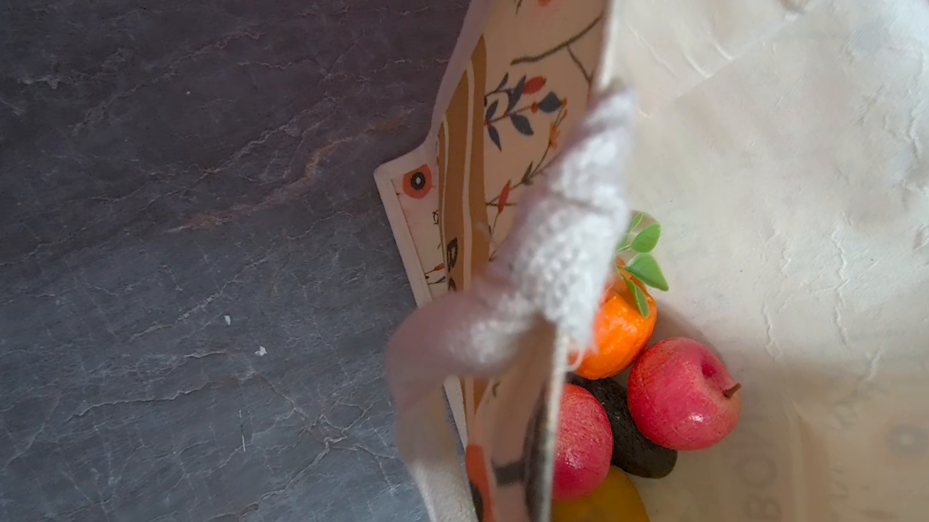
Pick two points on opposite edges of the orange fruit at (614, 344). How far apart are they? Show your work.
Actual size ~ 4.8 cm
Endpoints: (600, 378), (634, 301)
Apparent size = sqrt((634 - 600)**2 + (378 - 301)**2) = 84 px
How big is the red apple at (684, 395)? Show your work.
Actual size ~ 5.9 cm
Endpoints: (645, 434), (720, 360)
Apparent size = sqrt((720 - 645)**2 + (434 - 360)**2) = 105 px
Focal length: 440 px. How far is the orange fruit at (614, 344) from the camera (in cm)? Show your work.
Depth = focal length * actual size / apparent size = 440 * 4.8 / 84 = 25.1 cm
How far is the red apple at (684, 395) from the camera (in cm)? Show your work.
Depth = focal length * actual size / apparent size = 440 * 5.9 / 105 = 24.7 cm
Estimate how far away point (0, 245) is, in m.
0.273
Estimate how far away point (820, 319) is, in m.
0.260
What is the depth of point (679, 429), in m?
0.248
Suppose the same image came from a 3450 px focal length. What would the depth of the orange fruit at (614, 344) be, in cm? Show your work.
Depth = focal length * actual size / apparent size = 3450 * 4.8 / 84 = 197.1 cm
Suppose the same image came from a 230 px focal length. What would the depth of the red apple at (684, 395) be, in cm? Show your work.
Depth = focal length * actual size / apparent size = 230 * 5.9 / 105 = 12.9 cm
